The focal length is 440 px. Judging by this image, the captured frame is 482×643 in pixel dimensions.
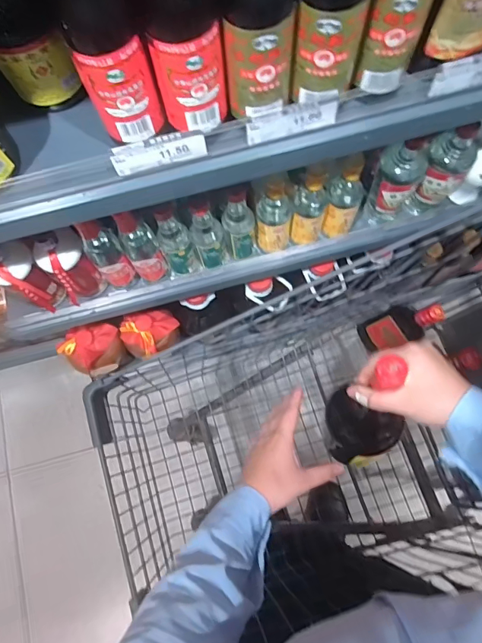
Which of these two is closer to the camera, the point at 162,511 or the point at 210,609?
the point at 210,609

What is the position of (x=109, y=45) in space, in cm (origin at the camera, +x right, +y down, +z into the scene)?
(-11.3, -23.7, 37.5)

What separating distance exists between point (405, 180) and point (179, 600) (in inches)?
25.45

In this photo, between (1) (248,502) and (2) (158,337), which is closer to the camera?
(1) (248,502)

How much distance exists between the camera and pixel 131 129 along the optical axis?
452 mm

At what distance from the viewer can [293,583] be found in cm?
65.8

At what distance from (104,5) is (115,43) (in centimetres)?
3.1

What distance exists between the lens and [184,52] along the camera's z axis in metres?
0.377

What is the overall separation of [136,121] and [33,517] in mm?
1126

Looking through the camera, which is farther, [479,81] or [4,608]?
[4,608]

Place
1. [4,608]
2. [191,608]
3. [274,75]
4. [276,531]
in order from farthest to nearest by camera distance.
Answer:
[4,608] > [276,531] > [274,75] > [191,608]

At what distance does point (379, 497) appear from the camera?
80.3 centimetres

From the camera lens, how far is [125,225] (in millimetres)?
652

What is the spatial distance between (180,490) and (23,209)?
0.525 metres

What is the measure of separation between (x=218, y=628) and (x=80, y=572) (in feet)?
3.245

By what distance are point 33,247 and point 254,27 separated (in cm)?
46.7

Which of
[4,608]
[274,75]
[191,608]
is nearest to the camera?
[191,608]

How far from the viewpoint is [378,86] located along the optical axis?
469 mm

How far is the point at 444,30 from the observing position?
442 millimetres

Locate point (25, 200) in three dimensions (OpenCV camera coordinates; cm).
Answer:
(-25.3, -14.2, 51.3)

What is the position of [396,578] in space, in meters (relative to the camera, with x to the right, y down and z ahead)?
(0.215, 0.356, 0.605)

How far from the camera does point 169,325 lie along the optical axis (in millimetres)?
1025

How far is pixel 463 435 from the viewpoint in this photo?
1.295 feet
